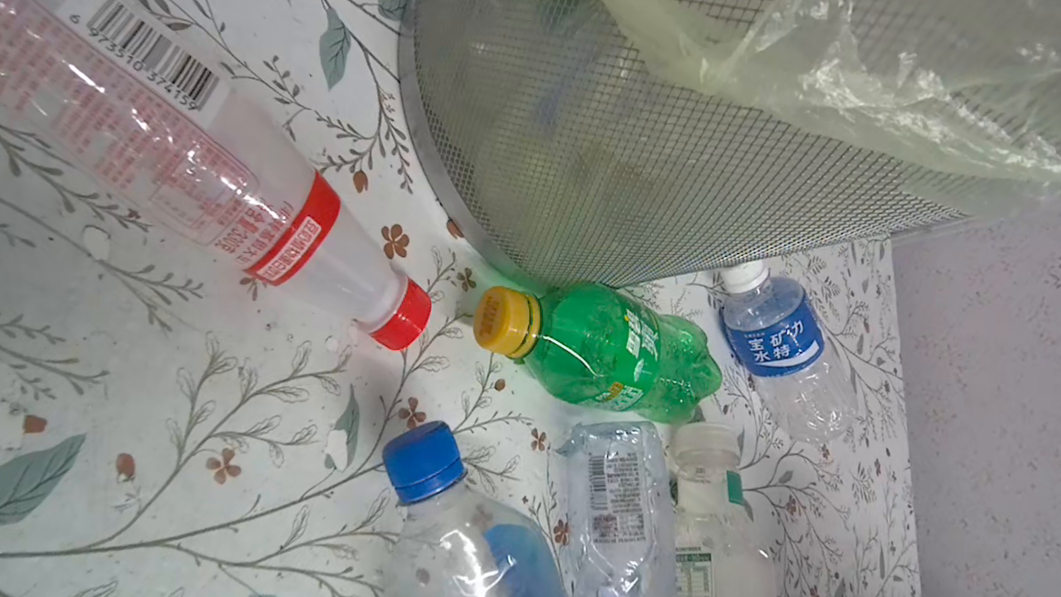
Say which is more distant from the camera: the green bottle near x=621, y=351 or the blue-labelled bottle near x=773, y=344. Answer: the blue-labelled bottle
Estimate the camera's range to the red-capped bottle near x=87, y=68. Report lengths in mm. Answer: approx. 172 mm
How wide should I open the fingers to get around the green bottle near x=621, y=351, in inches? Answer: approx. 2.4 in
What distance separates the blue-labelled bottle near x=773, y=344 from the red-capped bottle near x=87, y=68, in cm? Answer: approx. 42.6 cm
